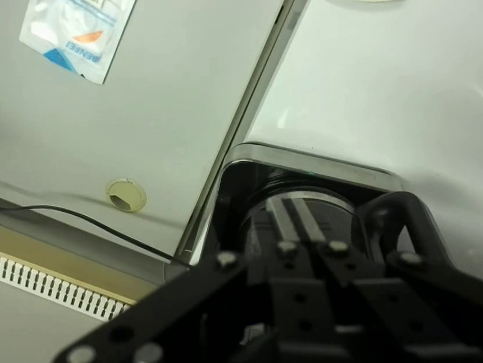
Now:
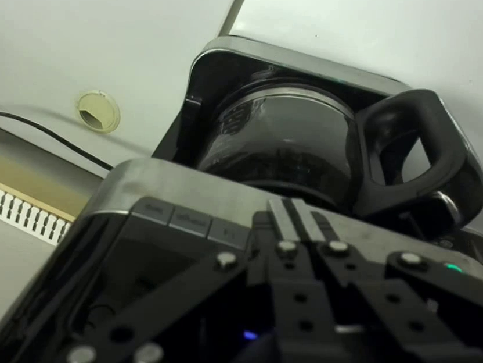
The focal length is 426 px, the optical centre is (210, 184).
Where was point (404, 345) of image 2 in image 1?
on the gripper
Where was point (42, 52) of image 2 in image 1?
[78, 149]
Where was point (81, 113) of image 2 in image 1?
[111, 197]
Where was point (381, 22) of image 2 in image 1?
[369, 128]
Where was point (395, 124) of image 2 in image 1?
[387, 218]
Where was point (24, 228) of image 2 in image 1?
[74, 306]
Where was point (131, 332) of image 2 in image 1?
on the gripper
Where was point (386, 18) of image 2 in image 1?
[372, 125]
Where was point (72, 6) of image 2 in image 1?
[103, 112]
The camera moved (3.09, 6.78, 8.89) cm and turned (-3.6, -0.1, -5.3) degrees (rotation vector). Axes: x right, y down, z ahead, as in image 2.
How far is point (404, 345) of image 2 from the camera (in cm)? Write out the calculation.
Match in image 1: it moves with the camera, so can't triangulate
Estimated depth ≈ 8.3 cm
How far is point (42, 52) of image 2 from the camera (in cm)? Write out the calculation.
Match in image 1: (78, 149)
Lens distortion: small
Corrected for the turn = (78, 149) rotated by (3.6, 0.1, 5.3) degrees = (83, 110)
Disparity in y = 110 − 52 = 58 px
Pixels from centre = 110 − 184 = -74 px
Depth = (focal length × move down − pixels from centre × move ahead) ÷ disparity = (426 × 6.78 − (-74) × 8.89) ÷ 58 = (2888.28 − (-657.86)) ÷ 58 = 3546.14 ÷ 58 = 61.1 cm
